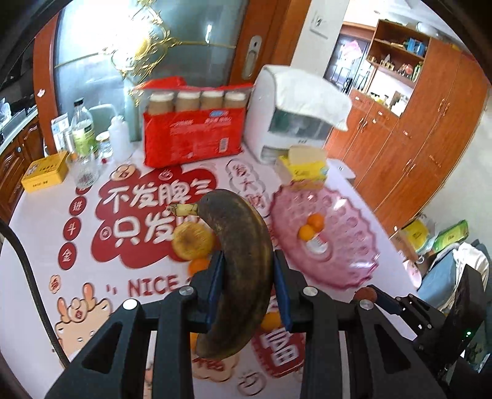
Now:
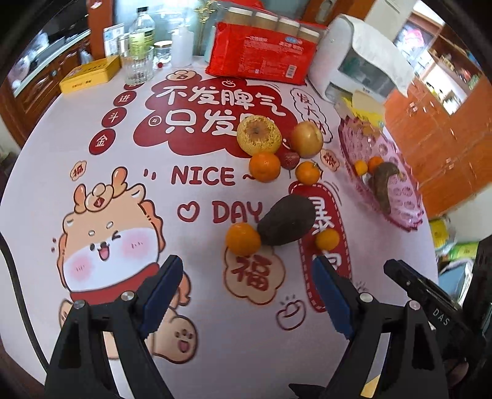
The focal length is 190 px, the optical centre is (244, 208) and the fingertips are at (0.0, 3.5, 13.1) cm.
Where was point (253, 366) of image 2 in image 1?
out of view
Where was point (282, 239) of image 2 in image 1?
[229, 328]
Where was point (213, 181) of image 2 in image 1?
[162, 290]
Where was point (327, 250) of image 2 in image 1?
[276, 328]
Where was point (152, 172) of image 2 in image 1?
[113, 287]
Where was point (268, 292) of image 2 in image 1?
[227, 371]
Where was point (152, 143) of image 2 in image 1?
[107, 258]
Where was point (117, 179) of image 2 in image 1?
[87, 294]
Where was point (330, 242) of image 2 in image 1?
[276, 321]
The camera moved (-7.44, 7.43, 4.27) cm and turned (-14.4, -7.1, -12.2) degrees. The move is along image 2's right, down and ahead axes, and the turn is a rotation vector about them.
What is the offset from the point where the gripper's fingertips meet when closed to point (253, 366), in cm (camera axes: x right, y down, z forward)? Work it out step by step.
In image 1: out of view, so can't triangulate
Depth by eye ≈ 17.7 cm
Right of the camera ≈ 1.1 cm
Down from the camera ≈ 19.9 cm
Offset = (right, down, depth) − fingertips = (1.1, 19.9, 17.7) − (0.0, 3.5, 13.1) = (1.1, 16.4, 4.6) cm
If I closed now, would that point be between the fingertips? no
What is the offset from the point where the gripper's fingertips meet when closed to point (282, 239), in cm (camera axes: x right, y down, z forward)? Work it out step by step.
In image 1: (229, 328)
Lens distortion: too large to triangulate
Depth by eye ≈ 22.4 cm
Right of the camera ≈ 4.6 cm
Down from the camera ≈ 3.8 cm
Offset = (right, down, depth) − fingertips = (4.6, 3.8, 22.4) − (0.0, 3.5, 13.1) = (4.6, 0.3, 9.3) cm
If I closed now, would that point be between the fingertips? no
